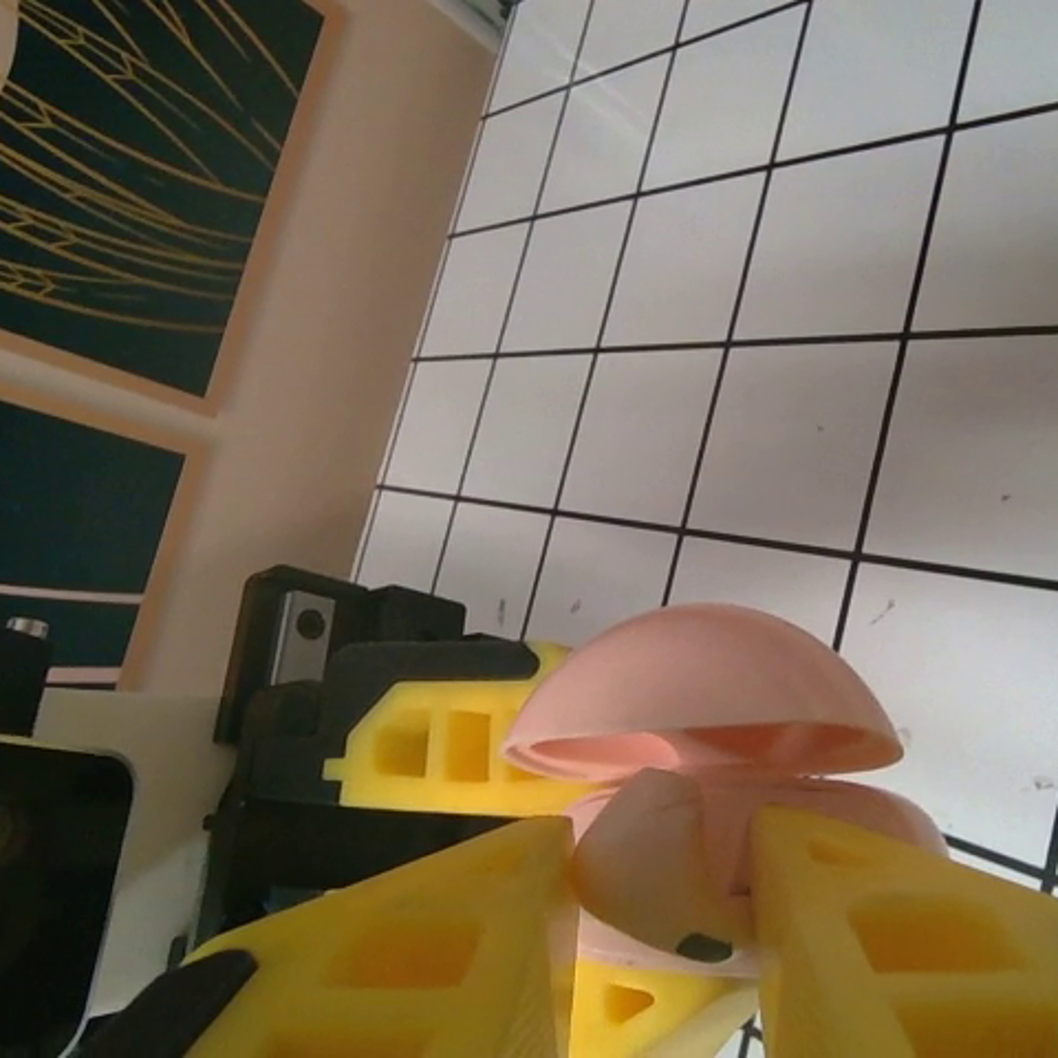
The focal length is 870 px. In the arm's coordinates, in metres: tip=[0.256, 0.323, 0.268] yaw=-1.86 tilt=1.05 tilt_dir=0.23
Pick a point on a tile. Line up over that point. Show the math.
Tile: at (1054, 199)
Spot straight below the gripper: (660, 859)
Offset right in the image ≈ 0.012 m
Offset up in the image ≈ 0.255 m
Image right, in the arm's axes = (cos(yaw), sin(yaw)) = (cos(-1.86), sin(-1.86)) = (-0.285, -0.958)
Image up, in the arm's axes = (-sin(yaw), cos(yaw)) = (0.958, -0.285)
Move = offset right * image right + offset up * image up = 0.012 * (-0.285, -0.958) + 0.255 * (0.958, -0.285) = (0.241, -0.084) m
Target = tip + move = (0.256, 0.323) + (0.241, -0.084) = (0.497, 0.239) m
Length of the move = sqrt(0.241^2 + (-0.084)^2) = 0.255 m
Lined up to begin with (within 0.02 m)? 0.255 >= 0.02, so no
